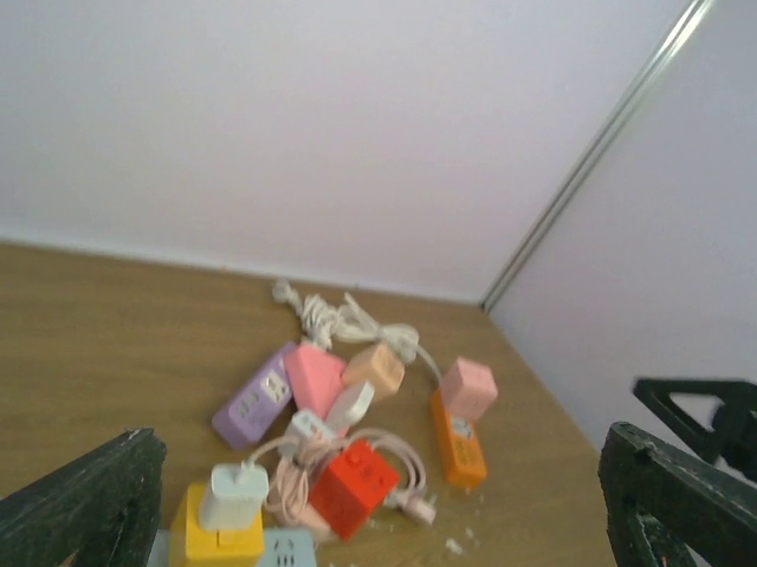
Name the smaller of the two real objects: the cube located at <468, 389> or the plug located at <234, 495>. plug
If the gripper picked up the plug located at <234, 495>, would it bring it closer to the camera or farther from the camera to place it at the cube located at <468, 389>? farther
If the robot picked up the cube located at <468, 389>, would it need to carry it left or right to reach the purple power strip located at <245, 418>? left
